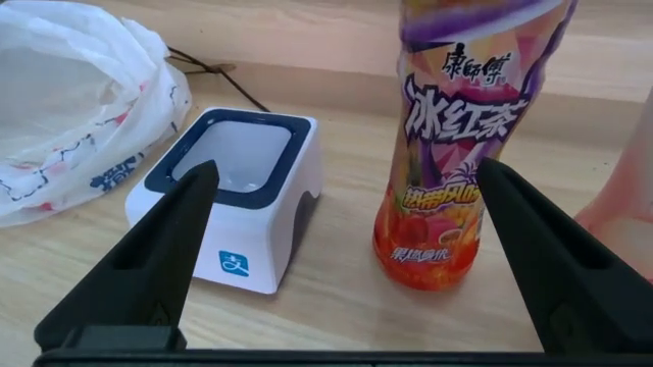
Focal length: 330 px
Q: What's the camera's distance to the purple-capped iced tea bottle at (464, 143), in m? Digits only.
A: 0.139
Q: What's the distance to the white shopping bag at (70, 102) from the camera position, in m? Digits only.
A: 0.442
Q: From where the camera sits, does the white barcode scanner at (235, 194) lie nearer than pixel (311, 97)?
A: Yes
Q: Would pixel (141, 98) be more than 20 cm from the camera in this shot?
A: Yes
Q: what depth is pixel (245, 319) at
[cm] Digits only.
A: 20.6
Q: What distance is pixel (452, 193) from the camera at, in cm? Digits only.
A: 16.0
